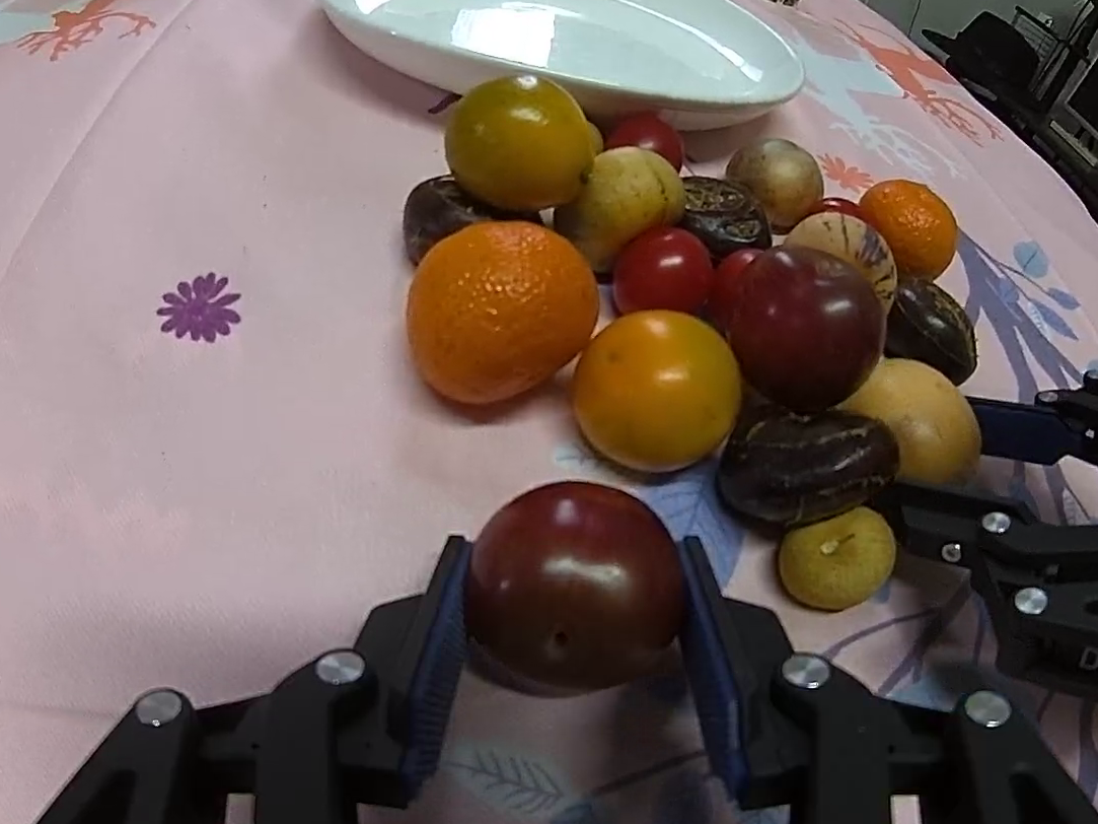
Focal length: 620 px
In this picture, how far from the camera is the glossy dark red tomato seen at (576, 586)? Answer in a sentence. Relative to the camera, the glossy dark red tomato seen at (576, 586) sits at a depth of 10 cm.
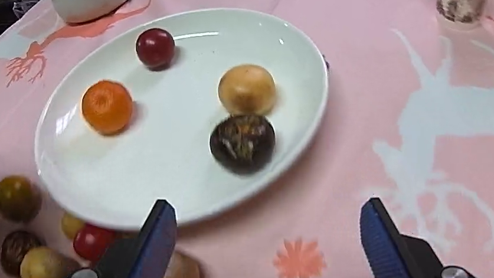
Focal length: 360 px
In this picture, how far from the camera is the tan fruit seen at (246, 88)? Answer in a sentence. Relative to the camera, the tan fruit seen at (246, 88) sits at a depth of 28 cm.
